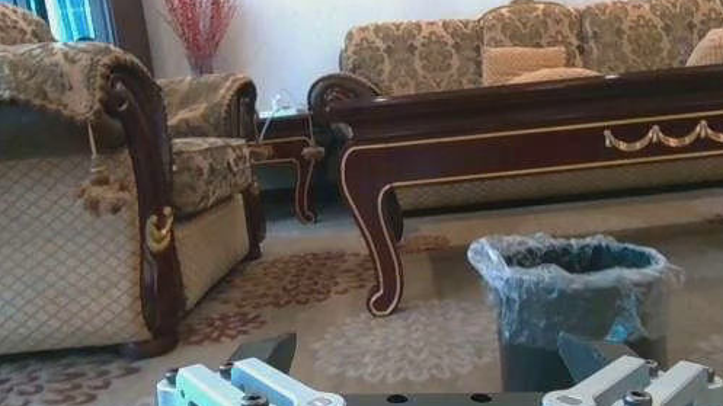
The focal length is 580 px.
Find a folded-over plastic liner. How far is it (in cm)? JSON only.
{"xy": [595, 285], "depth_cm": 65.4}
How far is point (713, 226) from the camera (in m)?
1.917
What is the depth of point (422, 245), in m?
2.054
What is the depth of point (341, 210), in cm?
292.2
